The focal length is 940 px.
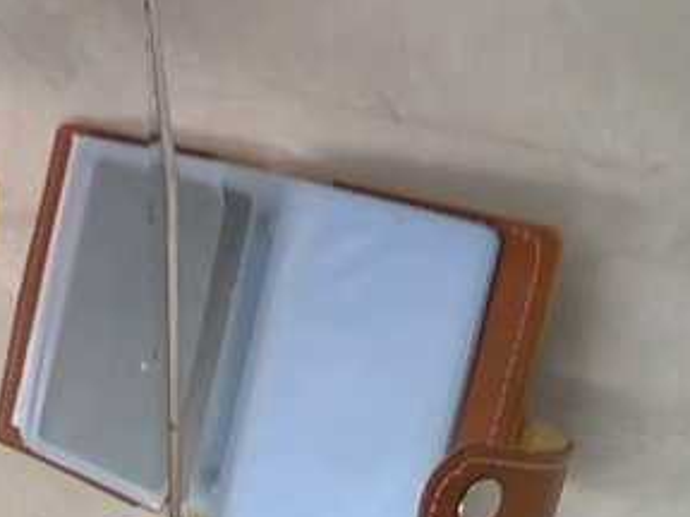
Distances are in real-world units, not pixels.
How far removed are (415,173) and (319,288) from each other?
37 mm

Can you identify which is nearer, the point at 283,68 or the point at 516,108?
the point at 516,108

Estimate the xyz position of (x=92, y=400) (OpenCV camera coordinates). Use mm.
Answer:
(-72, 41, 262)

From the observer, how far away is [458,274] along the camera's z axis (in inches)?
8.20

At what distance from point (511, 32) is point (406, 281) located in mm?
64

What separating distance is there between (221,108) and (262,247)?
0.046 m

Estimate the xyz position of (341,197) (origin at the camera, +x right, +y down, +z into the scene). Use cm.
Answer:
(-0.1, -1.5, 22.6)

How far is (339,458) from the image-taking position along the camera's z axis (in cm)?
22.9

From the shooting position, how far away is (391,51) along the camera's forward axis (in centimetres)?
24.0

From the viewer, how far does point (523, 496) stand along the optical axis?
17.9 centimetres

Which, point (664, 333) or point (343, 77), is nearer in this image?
point (664, 333)

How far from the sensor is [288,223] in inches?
9.34

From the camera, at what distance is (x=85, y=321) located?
0.263 meters

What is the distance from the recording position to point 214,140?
0.858 feet

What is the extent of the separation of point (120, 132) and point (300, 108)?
5.7cm

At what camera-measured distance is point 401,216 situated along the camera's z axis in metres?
0.215

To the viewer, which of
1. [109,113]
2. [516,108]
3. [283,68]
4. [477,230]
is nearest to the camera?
[477,230]
